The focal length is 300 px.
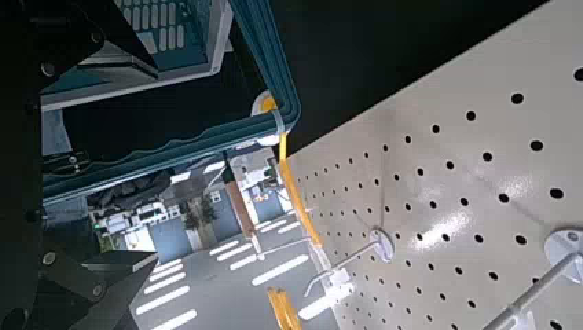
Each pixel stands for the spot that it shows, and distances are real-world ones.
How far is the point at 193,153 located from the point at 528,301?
184mm

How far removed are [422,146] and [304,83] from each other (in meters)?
0.196

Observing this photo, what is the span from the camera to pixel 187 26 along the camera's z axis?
0.322 meters

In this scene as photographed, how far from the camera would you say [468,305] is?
0.244 meters

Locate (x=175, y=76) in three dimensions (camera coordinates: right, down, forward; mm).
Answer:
(-125, -98, 316)

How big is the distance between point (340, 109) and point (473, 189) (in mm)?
167

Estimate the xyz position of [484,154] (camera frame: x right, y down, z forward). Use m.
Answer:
(0.125, -0.009, 0.193)

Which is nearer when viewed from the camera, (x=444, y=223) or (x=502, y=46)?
(x=502, y=46)

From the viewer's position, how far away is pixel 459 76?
192 millimetres

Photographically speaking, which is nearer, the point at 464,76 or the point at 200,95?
the point at 464,76

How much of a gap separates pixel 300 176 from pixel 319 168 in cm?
6.3

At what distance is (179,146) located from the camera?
165mm

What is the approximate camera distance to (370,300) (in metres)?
0.381

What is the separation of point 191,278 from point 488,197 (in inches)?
169.25

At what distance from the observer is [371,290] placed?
1.219ft

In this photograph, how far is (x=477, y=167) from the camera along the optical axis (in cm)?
20.0

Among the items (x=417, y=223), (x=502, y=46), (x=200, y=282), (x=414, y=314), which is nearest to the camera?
(x=502, y=46)

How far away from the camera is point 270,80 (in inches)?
7.62

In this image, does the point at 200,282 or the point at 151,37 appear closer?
the point at 151,37

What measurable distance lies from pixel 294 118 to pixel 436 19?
12.3 cm

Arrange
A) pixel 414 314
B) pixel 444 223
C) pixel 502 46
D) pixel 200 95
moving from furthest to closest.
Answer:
1. pixel 200 95
2. pixel 414 314
3. pixel 444 223
4. pixel 502 46

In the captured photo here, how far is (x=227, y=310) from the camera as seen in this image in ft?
11.745

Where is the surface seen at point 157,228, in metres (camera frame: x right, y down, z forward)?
(-1.910, 0.851, 4.177)
